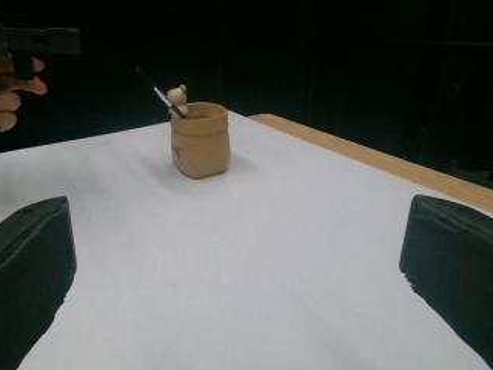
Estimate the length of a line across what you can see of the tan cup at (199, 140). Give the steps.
True size ~ 7.1 cm
Opposite edges: (171, 140), (228, 140)
Apparent size = 228 - 171 = 57 px
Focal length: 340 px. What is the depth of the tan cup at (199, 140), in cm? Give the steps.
Depth = focal length * true size / apparent size = 340 * 7.1 / 57 = 42.4 cm
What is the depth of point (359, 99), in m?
1.44
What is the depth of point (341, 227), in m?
0.32
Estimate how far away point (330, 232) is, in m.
0.32
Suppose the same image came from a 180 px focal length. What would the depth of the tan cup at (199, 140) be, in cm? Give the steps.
Depth = focal length * true size / apparent size = 180 * 7.1 / 57 = 22.4 cm
